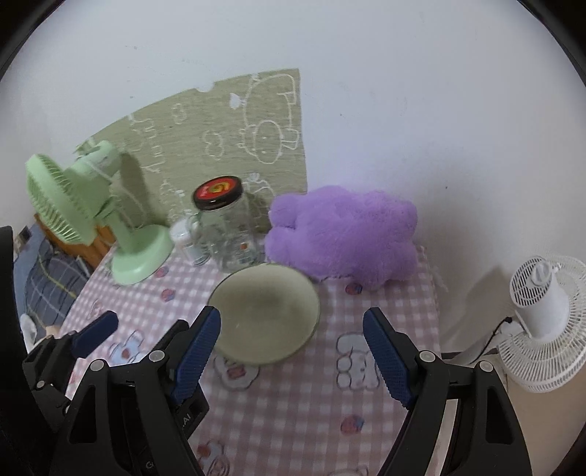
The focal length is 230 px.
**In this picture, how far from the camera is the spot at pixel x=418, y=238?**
approximately 14.4 in

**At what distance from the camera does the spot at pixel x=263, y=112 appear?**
approximately 10.7 in

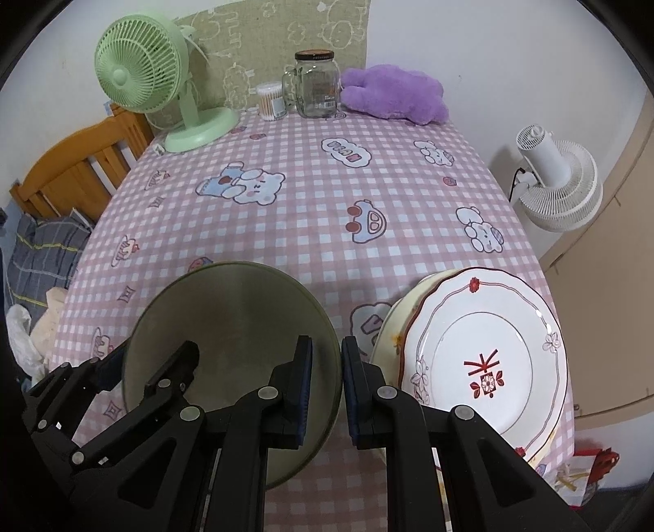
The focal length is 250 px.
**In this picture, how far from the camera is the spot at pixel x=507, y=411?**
approximately 6.1 in

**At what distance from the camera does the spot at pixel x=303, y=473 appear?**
approximately 6.4 in

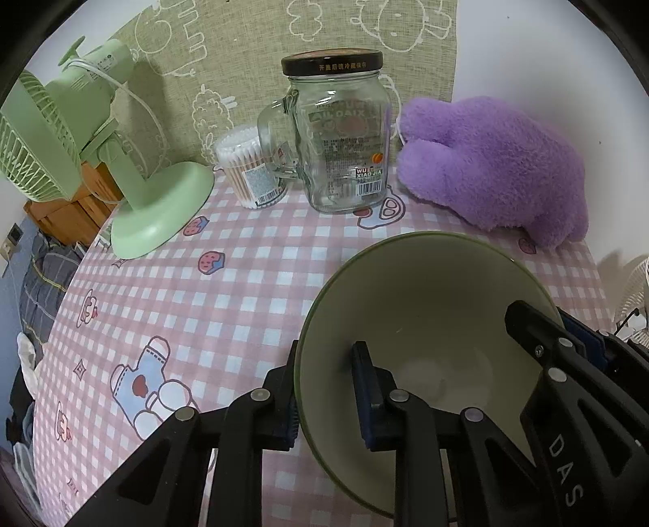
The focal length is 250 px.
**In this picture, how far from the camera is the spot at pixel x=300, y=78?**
approximately 4.8 in

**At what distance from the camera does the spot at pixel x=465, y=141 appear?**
approximately 6.5 in

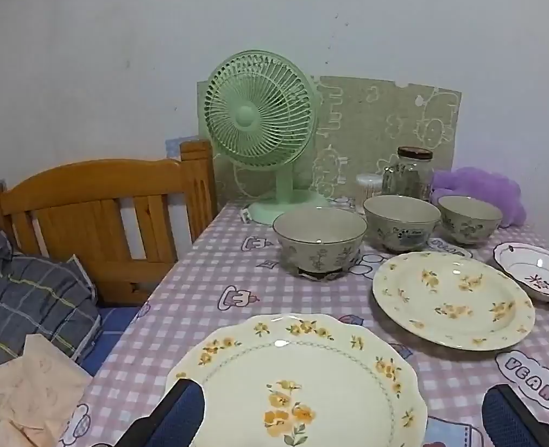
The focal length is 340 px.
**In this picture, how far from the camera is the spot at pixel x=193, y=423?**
approximately 3.5 in

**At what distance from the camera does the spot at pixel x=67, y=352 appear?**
approximately 27.3 in

